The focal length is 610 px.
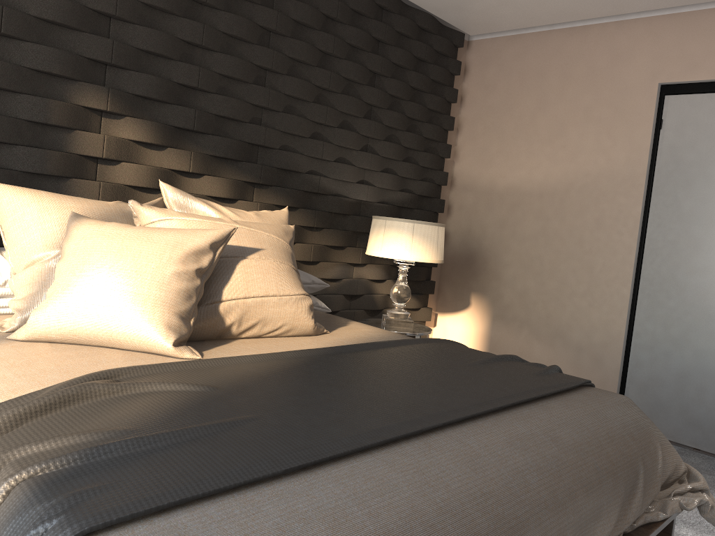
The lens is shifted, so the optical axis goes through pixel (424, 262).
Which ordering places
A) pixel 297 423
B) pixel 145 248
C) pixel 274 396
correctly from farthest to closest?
pixel 145 248, pixel 274 396, pixel 297 423

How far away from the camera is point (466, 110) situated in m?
4.58

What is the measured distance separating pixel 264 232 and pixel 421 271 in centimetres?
219

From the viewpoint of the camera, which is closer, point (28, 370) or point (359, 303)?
point (28, 370)

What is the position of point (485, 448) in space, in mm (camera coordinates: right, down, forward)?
(138, 426, 1401)

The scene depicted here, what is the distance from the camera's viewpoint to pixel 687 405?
354 cm

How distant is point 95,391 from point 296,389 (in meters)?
0.43

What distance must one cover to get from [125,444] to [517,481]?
2.60 ft

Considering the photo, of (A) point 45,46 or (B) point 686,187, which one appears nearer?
(A) point 45,46

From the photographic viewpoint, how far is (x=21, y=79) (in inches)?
92.8

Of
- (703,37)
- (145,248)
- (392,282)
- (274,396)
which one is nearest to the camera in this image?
(274,396)

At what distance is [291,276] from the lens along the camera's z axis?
7.17 ft

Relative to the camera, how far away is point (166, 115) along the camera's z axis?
2822 millimetres

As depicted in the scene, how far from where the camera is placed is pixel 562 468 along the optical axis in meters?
1.49

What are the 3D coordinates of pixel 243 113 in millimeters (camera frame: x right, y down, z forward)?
(-918, -751, 3105)

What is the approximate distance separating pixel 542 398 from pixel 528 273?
7.82 feet

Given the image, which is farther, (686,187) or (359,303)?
(359,303)

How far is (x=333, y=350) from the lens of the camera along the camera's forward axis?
1.93 meters

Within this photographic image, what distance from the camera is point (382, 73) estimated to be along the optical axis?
383 cm

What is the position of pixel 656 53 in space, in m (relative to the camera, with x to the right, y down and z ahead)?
(1.39, -1.25, 3.68)

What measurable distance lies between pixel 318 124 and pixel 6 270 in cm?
188

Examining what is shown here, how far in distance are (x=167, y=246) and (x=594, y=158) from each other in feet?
9.37

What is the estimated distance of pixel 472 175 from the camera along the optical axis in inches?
178
